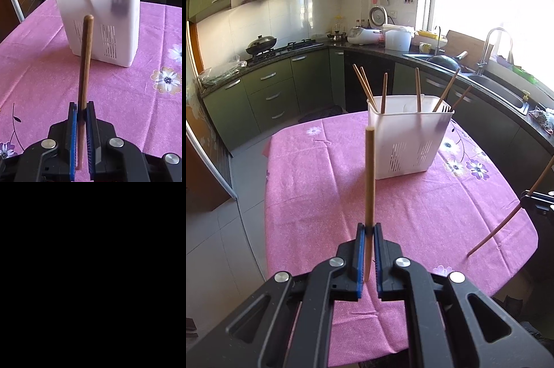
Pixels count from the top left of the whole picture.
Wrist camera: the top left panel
Q1. Please verify whether the lens is less than 0.19 m from the holder at <100, 19>. Reply YES or NO.
A1. NO.

Q2. Distance of the surface at <115, 113> from camera < 0.64 m? Reply YES or NO.
A2. YES.

Q3. Which object lies further away from the lens, the surface at <25, 96> or the surface at <71, 168>? Reply in plain English.
A3. The more distant is the surface at <25, 96>.

Q4. What's the depth to the surface at <66, 155>? Reply in plain English.
A4. The surface at <66, 155> sits about 0.074 m away.

Q5. i need the depth for the surface at <137, 16>
Reply in plain English.
A5. 0.273 m.

